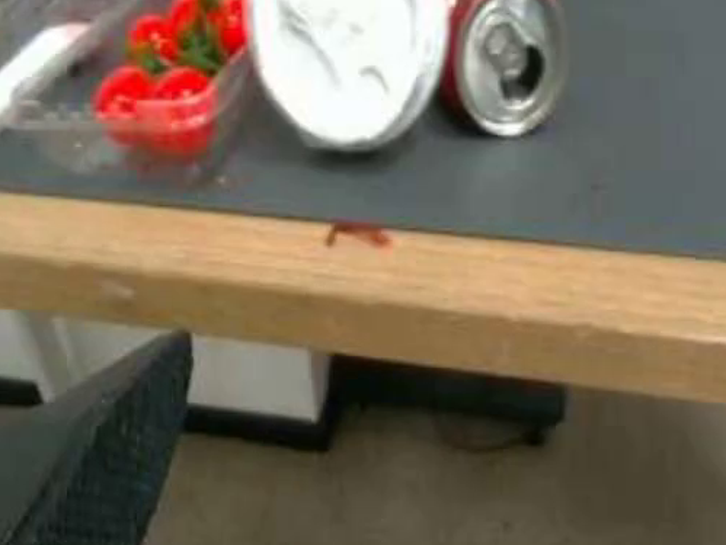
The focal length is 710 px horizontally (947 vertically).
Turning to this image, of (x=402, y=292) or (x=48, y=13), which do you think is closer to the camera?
(x=402, y=292)

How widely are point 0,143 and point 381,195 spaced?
0.194 m

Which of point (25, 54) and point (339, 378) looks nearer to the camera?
point (25, 54)

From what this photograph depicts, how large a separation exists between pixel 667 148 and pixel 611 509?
0.901 meters

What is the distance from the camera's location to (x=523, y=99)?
0.319 meters

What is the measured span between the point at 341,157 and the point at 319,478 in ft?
3.019

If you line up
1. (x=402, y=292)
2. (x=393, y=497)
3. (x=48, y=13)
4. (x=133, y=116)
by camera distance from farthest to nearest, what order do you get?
(x=393, y=497), (x=48, y=13), (x=133, y=116), (x=402, y=292)

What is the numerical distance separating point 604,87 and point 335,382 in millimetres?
944

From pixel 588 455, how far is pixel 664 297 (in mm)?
1013

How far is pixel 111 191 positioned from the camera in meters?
0.315

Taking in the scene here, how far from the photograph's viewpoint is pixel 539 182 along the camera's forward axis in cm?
29.2

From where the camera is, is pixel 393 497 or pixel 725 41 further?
pixel 393 497

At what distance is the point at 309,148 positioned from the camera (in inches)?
12.87

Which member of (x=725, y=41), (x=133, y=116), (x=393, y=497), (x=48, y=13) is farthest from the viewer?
(x=393, y=497)

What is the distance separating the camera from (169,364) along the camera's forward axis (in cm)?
11.0

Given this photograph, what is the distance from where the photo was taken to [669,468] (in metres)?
1.142

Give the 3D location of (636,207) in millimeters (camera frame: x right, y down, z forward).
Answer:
(108, -19, 271)

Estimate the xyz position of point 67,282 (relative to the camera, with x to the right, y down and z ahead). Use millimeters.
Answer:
(-115, 4, 286)

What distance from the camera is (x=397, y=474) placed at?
3.880 ft

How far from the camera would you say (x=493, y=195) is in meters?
0.287

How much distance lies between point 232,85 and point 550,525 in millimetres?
915

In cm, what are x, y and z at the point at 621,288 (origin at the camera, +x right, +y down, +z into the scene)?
(9.0, 0.4, 23.8)

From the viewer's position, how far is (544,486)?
3.736ft
